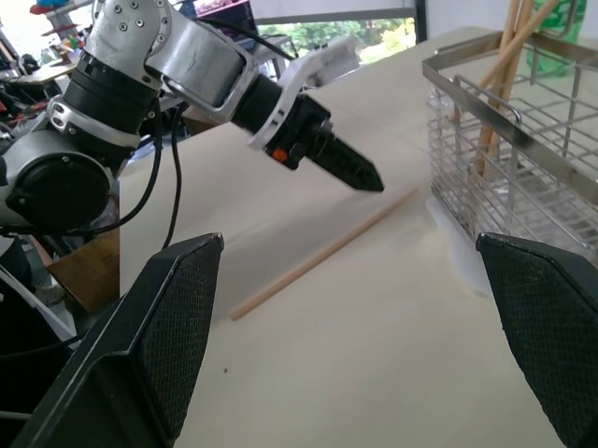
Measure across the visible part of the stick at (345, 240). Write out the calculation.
True size ≈ 22.7 cm
Endpoints: (230, 318), (416, 193)
Apparent size = sqrt((416 - 230)^2 + (318 - 193)^2) = 224 px
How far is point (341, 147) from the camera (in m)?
0.336
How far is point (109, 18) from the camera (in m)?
0.246
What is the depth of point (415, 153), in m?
0.453
